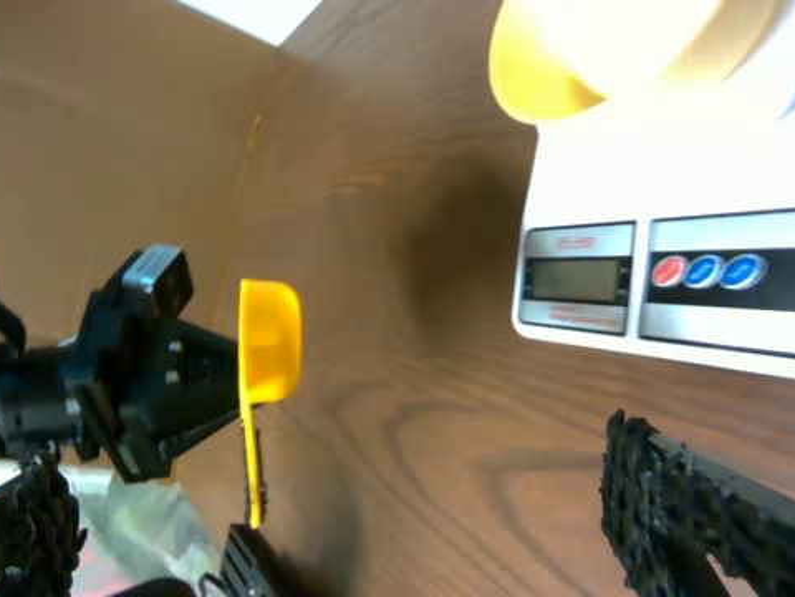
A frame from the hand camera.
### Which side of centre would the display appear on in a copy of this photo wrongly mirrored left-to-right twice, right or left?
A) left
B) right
B

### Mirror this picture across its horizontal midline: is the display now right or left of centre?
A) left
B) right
B

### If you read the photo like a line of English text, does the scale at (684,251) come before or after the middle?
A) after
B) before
A

